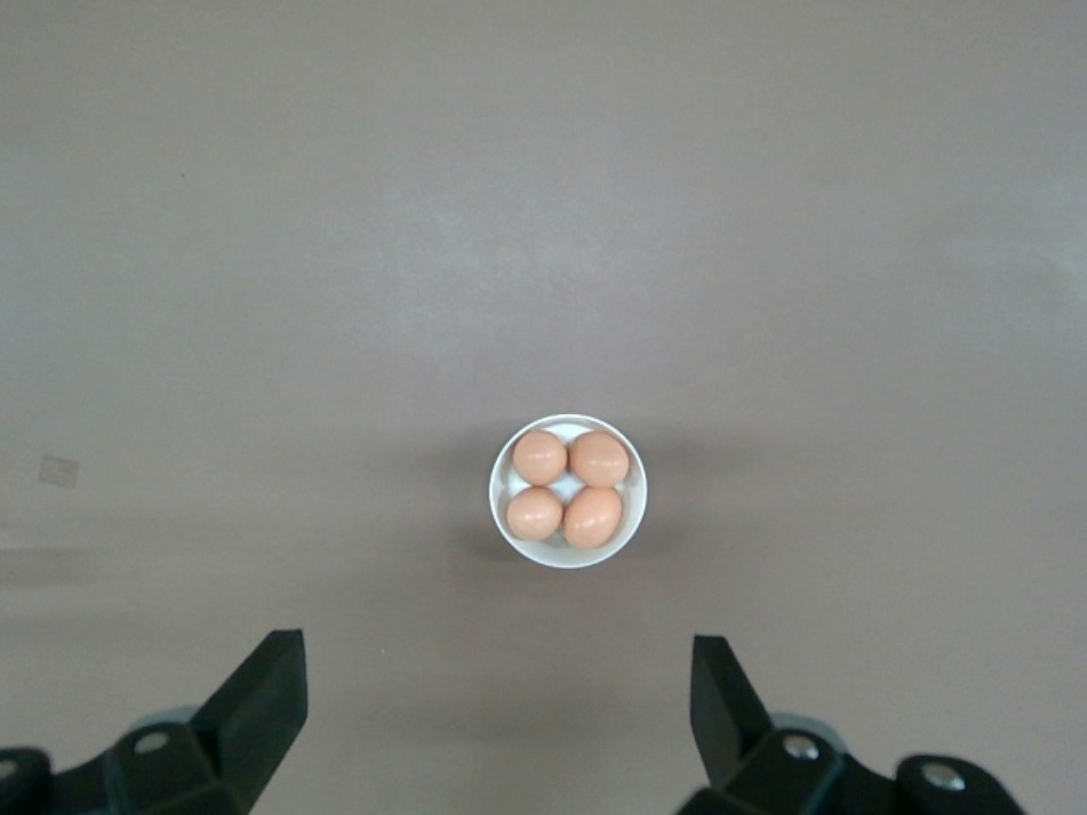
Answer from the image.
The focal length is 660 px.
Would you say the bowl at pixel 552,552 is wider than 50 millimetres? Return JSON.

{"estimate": true}

